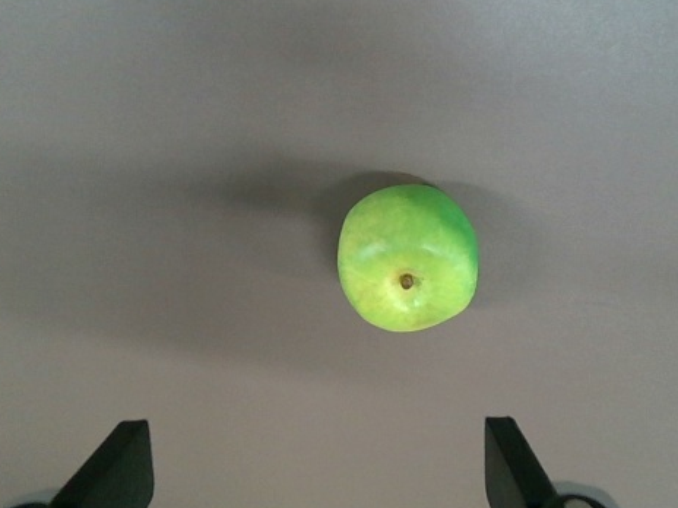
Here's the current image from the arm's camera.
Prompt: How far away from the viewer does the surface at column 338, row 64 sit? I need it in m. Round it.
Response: The depth is 0.32 metres.

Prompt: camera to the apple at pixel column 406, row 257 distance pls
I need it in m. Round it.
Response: 0.29 metres from the camera.

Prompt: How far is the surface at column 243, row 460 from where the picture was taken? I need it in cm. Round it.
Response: The camera is 46 centimetres from the surface at column 243, row 460.

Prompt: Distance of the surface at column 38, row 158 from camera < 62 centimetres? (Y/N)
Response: Y.

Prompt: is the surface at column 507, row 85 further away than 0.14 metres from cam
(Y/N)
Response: Y.

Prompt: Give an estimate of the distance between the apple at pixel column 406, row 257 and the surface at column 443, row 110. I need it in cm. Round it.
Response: I'd say 9 centimetres.

